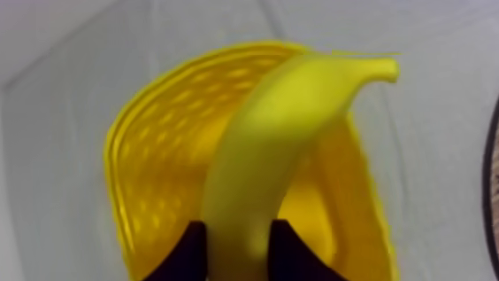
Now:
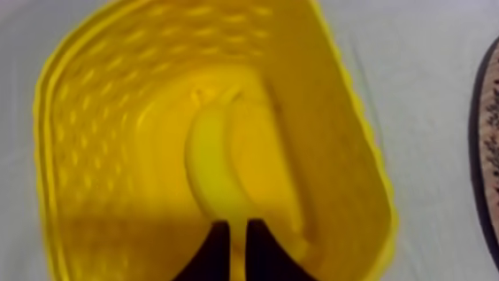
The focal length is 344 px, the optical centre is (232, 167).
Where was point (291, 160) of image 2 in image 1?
[324, 193]
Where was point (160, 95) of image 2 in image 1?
[209, 134]
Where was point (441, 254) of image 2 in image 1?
[450, 272]
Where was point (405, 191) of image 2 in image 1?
[421, 218]
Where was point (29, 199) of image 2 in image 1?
[96, 220]
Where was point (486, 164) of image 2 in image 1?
[495, 196]
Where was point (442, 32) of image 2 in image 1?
[466, 62]
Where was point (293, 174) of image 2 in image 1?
[326, 205]
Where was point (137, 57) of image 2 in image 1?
[187, 111]
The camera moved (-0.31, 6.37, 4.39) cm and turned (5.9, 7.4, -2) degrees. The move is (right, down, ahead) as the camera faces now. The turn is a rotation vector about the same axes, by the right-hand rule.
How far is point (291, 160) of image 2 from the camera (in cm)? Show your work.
Same point in image 1: (324, 193)
Lens distortion: small
Without the rotation = (324, 193) rotated by (-5.9, -7.4, 2) degrees = (277, 230)
Parallax in y = 230 - 160 = 70 px
Pixels from centre = 230 - 167 = 63 px
Depth = (focal length * move down - pixels from centre * move ahead) / parallax = (344 * 6.37 - 63 * 4.39) / 70 = (2191.28 - 276.57) / 70 = 1914.71 / 70 = 27.4 cm
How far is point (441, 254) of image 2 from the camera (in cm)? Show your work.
Same point in image 1: (450, 272)
Lens distortion: too large to triangulate
Depth by eye ≈ 23.5 cm
